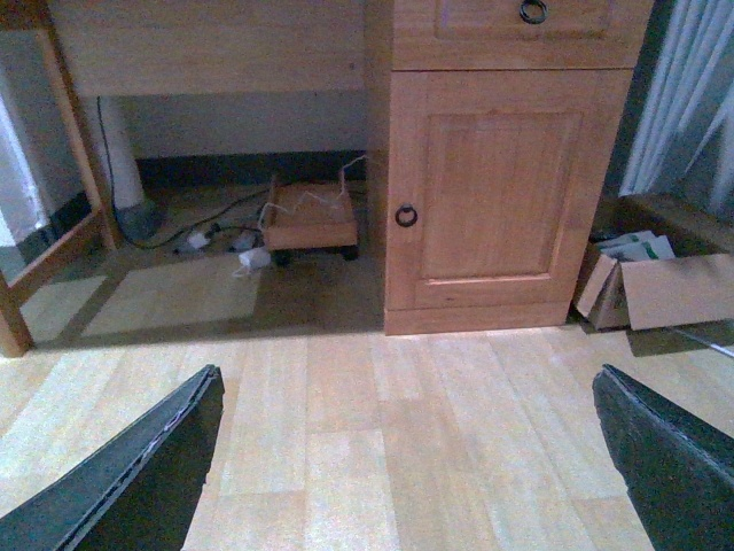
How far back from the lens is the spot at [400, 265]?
35.9 in
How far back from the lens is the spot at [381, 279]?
40.3 in
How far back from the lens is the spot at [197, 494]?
3.5 in
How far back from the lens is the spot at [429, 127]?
30.7 in
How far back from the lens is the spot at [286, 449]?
29.3 in
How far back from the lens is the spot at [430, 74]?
28.9 in
